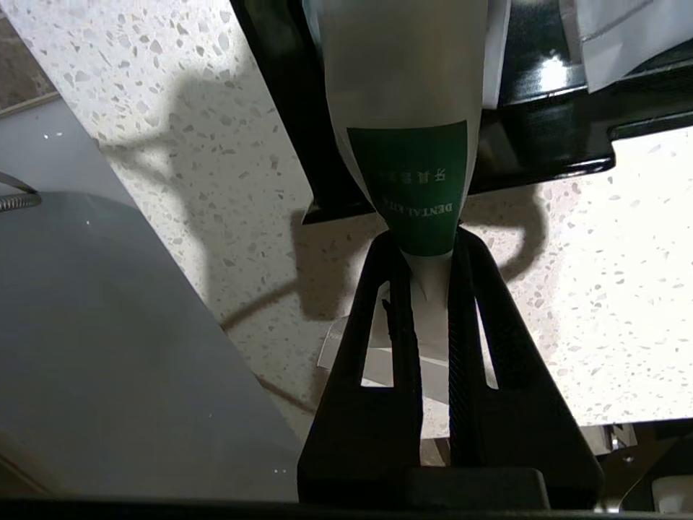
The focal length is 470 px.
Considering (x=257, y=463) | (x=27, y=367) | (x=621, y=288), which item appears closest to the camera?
(x=621, y=288)

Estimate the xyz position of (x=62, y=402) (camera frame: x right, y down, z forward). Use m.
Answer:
(-0.551, 0.279, 0.966)

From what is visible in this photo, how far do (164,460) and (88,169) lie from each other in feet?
2.835

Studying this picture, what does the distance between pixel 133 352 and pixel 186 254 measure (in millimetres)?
970

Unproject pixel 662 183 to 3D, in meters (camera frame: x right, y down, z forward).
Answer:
(0.115, -0.028, 0.161)

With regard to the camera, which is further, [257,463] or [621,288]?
[257,463]

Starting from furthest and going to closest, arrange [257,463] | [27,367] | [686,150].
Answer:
[257,463] → [27,367] → [686,150]

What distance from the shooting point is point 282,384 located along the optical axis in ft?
0.898

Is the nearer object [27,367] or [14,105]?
[14,105]

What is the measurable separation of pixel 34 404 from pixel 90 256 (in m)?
0.297

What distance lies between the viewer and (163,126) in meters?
0.188

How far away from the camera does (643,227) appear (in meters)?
0.173

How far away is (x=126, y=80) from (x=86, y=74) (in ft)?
0.048

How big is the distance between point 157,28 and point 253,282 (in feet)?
0.365

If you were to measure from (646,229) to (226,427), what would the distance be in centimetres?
127.3

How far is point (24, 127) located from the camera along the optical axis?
0.479 m

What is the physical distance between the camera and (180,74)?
0.175 m

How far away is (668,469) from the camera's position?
1.188 feet

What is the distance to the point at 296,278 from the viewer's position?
223 mm

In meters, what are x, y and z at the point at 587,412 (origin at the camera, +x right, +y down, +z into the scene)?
(0.130, 0.082, 0.242)

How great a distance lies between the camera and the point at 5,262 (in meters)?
0.895

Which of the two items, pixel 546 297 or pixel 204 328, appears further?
pixel 204 328

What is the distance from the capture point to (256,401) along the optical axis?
120.2 cm
